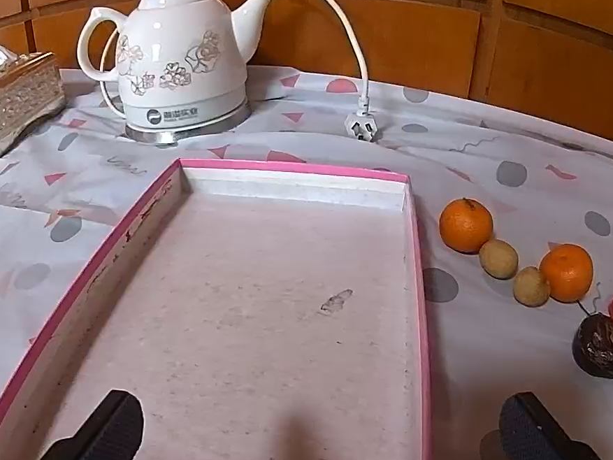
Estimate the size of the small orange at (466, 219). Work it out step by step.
Actual size ≈ 3.8 cm
Endpoints: (466, 198), (466, 252)
Size in the image = 252 − 198 = 54 px
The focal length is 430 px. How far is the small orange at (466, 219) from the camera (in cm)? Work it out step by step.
Distance from the camera = focal length × actual size ÷ size in the image = 430 × 3.8 ÷ 54 = 30.3 cm
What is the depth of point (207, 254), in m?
0.279
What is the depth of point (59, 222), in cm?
30.8
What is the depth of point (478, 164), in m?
0.380
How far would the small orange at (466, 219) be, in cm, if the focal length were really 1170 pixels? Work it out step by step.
Distance from the camera = focal length × actual size ÷ size in the image = 1170 × 3.8 ÷ 54 = 82.3 cm
